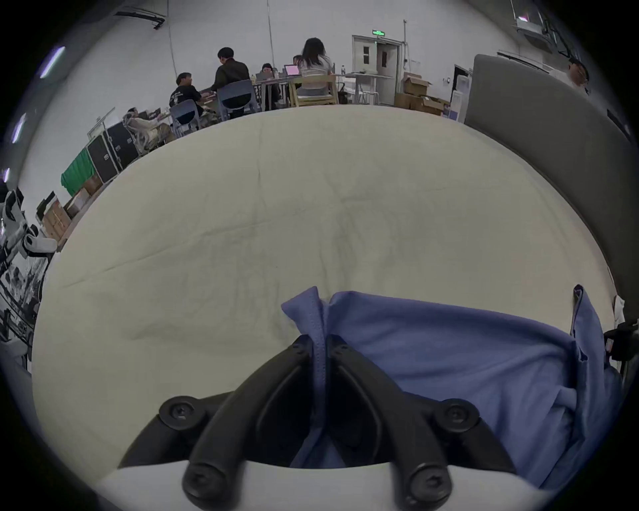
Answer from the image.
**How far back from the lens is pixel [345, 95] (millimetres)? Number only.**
3174

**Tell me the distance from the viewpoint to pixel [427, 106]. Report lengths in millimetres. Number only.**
3141

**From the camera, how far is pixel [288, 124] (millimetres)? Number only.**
455

